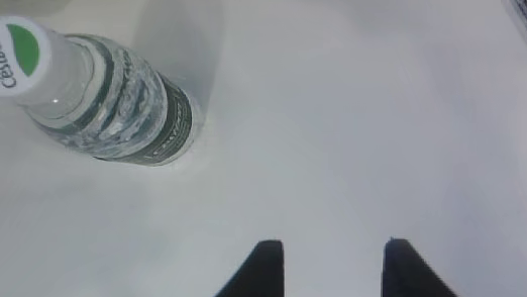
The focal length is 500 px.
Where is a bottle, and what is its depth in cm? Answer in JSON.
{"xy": [91, 93], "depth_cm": 22.6}
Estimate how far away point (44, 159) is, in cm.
36.3
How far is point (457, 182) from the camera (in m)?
0.36
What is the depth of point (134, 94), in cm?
25.1
